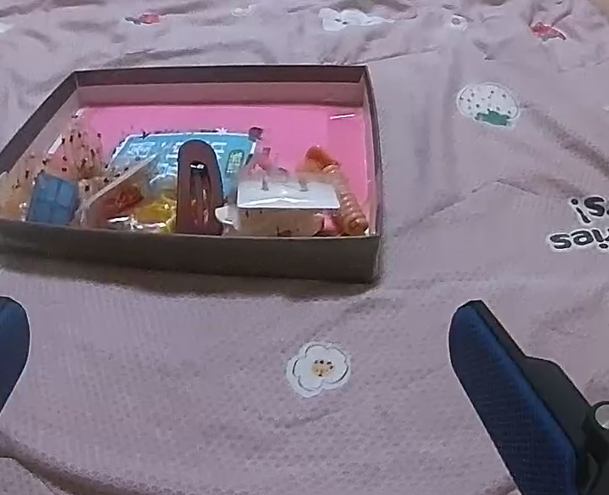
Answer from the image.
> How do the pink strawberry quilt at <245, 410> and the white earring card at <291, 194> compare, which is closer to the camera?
pink strawberry quilt
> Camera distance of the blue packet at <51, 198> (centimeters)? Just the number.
33.8
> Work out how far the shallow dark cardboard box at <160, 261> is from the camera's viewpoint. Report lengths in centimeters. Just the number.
33.2
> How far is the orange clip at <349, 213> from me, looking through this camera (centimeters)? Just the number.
35.5
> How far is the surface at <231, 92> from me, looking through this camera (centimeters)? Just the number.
48.7
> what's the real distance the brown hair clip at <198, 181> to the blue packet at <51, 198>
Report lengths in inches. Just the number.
4.3
